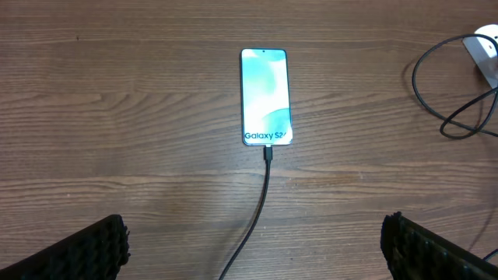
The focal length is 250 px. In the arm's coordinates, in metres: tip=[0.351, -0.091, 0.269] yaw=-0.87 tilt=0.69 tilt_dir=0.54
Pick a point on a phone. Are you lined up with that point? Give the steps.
Phone: pixel (267, 120)
Going straight down, the gripper lands at: (222, 205)
Offset right in the picture ≈ 0.064 m
Offset up in the picture ≈ 0.127 m
Picture right, in the arm's axes = (cos(yaw), sin(yaw)) = (cos(-0.87), sin(-0.87)) = (0.645, -0.764)
Picture up, in the arm's axes = (-sin(yaw), cos(yaw)) = (0.764, 0.645)
Move = offset right * picture right + offset up * picture up = 0.064 * (0.645, -0.764) + 0.127 * (0.764, 0.645) = (0.138, 0.033) m
New position = tip + move = (0.351, -0.091) + (0.138, 0.033) = (0.489, -0.058) m
Distance to move = sqrt(0.138^2 + 0.033^2) = 0.142 m
Lined up (within 0.02 m)? 0.142 >= 0.02, so no
